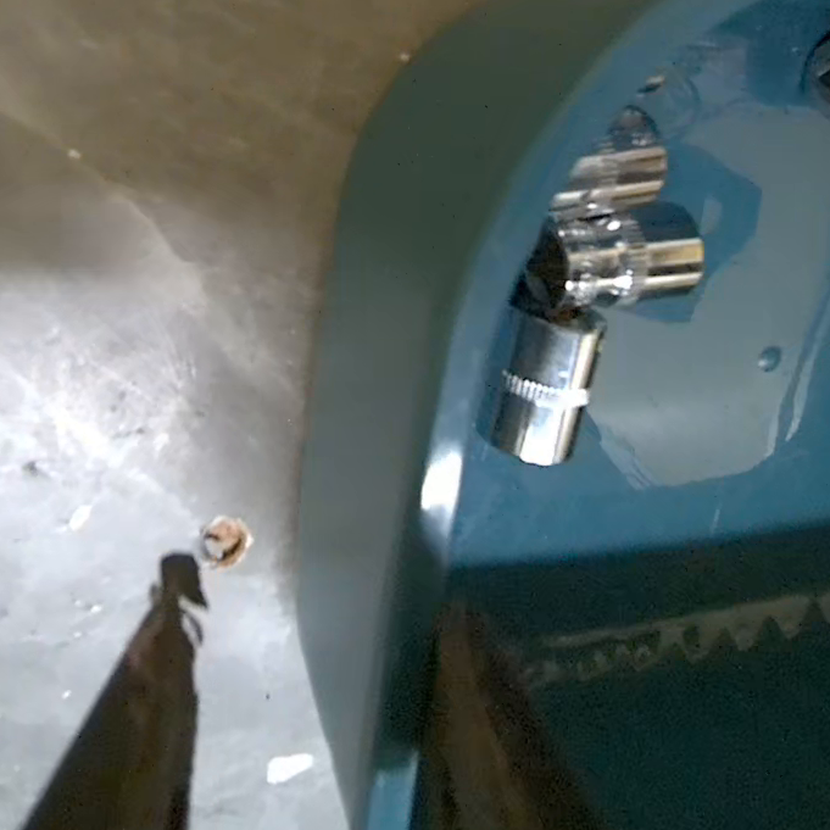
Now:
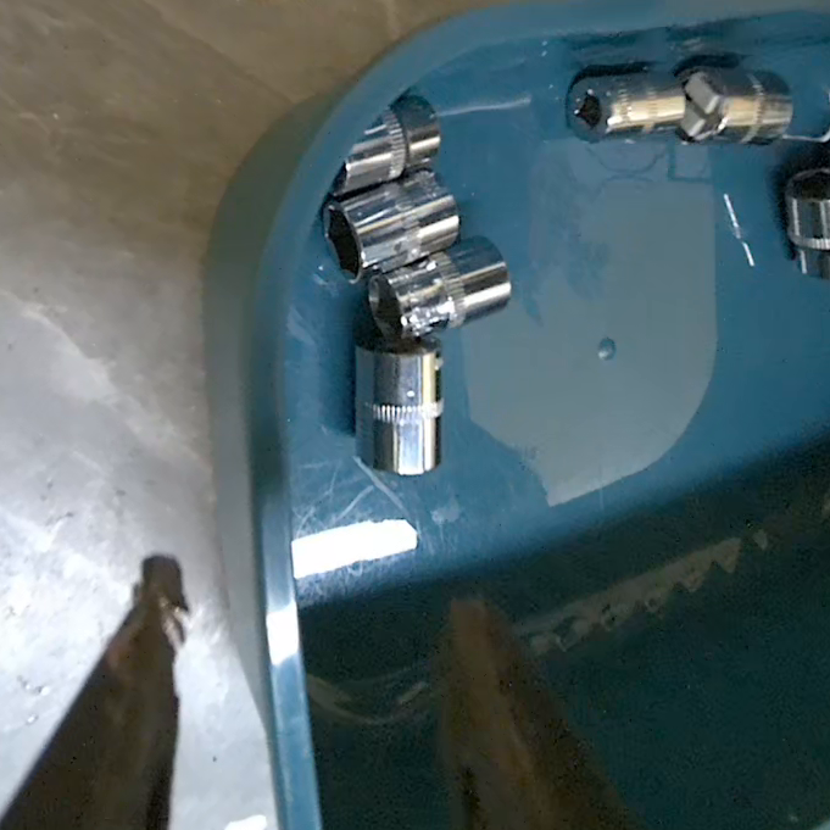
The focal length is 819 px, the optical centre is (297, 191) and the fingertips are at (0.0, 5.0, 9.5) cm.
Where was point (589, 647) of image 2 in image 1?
[664, 672]
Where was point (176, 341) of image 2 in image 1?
[285, 254]
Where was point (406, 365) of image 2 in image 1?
[565, 339]
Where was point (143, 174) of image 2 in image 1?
[271, 46]
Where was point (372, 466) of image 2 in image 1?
[488, 439]
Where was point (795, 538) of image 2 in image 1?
out of view
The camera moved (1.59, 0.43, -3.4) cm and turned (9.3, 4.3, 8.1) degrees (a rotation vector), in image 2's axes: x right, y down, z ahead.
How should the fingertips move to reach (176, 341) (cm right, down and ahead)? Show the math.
In image 1: (285, 254)
Lens distortion: small
Without the rotation = (285, 254) rotated by (-9.3, -4.3, -8.1) degrees = (241, 396)
Shift in x = 241 - 176 = 65 px
Pixels from centre = 241 - 297 = -56 px
Depth = (focal length * move right - pixels from centre * move ahead) / shift = (819 * 1.59 - (-56) * (-3.4)) / 65 = (1302.21 - 190.4) / 65 = 1111.81 / 65 = 17.1 cm
Right of the camera ≈ -2.5 cm
Down from the camera ≈ 2.9 cm
From the fingertips = (right, down, depth) - fingertips = (-2.5, 2.9, 17.1) - (0.0, 5.0, 9.5) = (-2.5, -2.1, 7.6) cm
Between the fingers? no
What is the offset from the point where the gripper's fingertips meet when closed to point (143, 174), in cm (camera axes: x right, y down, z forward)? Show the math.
In image 1: (271, 46)
Lens distortion: small
Without the rotation = (271, 46) rotated by (-9.3, -4.3, -8.1) degrees = (199, 189)
Shift in x = 199 - 143 = 56 px
Pixels from centre = 199 - 297 = -98 px
Depth = (focal length * move right - pixels from centre * move ahead) / shift = (819 * 1.59 - (-98) * (-3.4)) / 56 = (1302.21 - 333.2) / 56 = 969.01 / 56 = 17.3 cm
Right of the camera = (x - centre x) * depth / focal length = (143 - 297) * 17.3 / 819 = -3.3 cm
Down from the camera = (y - centre y) * depth / focal length = (174 - 191) * 17.3 / 819 = -0.4 cm
From the fingertips = (right, down, depth) - fingertips = (-3.3, -0.4, 17.3) - (0.0, 5.0, 9.5) = (-3.3, -5.4, 7.8) cm
Between the fingers? no
